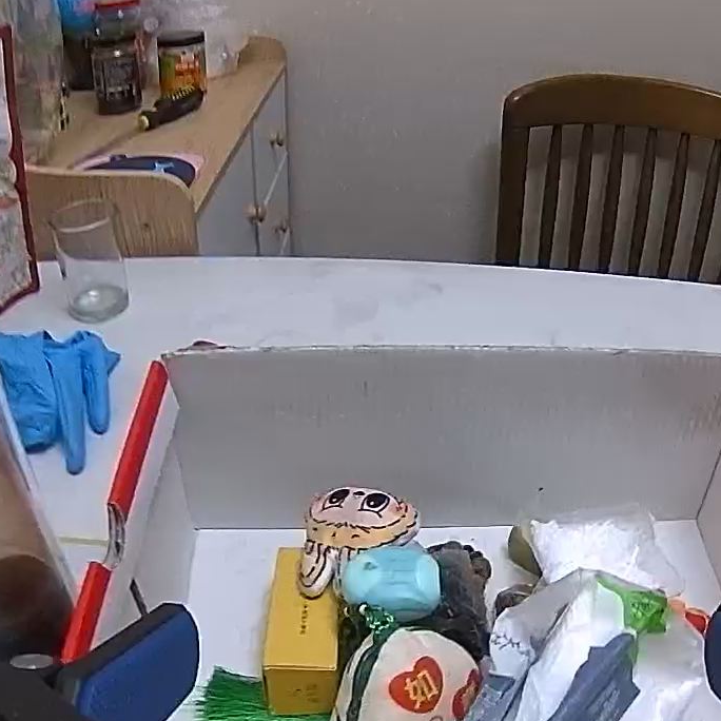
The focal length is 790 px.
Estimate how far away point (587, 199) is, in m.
1.218
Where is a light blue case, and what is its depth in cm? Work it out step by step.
Location: (393, 580)
Opposite edges: (337, 589), (438, 580)
Size in the image = sqrt((438 - 337)^2 + (589 - 580)^2) = 101 px
Actual size ≈ 4.0 cm
Depth = focal length * actual size / size in the image = 790 * 4.0 / 101 = 31.3 cm
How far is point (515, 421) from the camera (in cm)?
37.5
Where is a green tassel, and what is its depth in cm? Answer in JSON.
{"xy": [241, 720], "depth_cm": 31.0}
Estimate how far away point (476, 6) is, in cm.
107.5
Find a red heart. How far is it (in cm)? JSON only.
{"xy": [419, 683], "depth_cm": 27.0}
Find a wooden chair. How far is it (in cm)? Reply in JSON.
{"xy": [647, 181], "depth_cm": 121.7}
